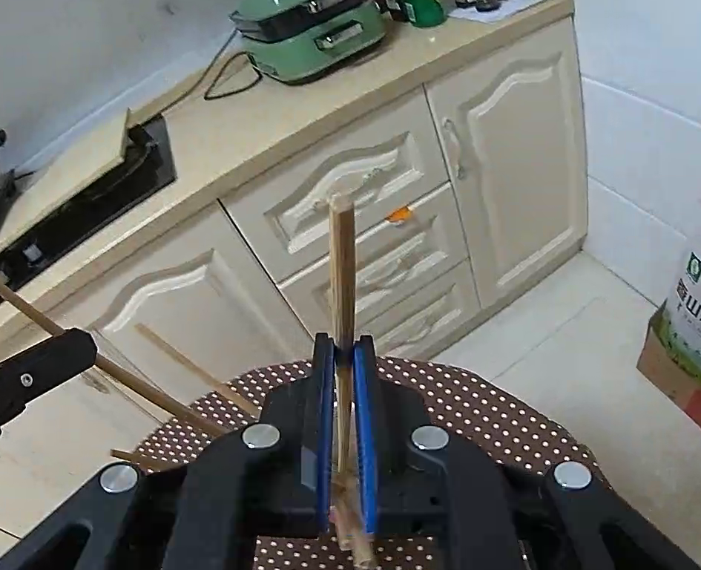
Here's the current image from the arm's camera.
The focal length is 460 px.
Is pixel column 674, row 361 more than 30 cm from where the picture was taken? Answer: Yes.
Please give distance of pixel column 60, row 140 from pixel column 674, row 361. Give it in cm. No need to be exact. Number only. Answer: 157
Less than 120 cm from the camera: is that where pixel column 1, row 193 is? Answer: Yes.
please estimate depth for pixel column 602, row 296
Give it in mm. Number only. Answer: 1150
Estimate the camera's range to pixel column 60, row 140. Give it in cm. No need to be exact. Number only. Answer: 98
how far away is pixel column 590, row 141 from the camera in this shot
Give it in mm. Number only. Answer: 962
